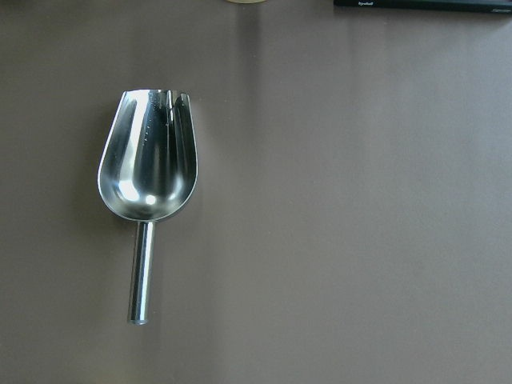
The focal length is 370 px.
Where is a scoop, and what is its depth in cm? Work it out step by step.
Location: (150, 160)
Opposite edges: (98, 189), (175, 213)
Size in the image = √((175 − 98)² + (213 − 189)²) = 81 px
True size ≈ 7.6 cm
Distance = focal length × true size ÷ size in the image = 370 × 7.6 ÷ 81 = 34.7 cm
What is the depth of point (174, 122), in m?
0.390
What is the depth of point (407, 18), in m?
0.401
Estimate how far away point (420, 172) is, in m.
0.393
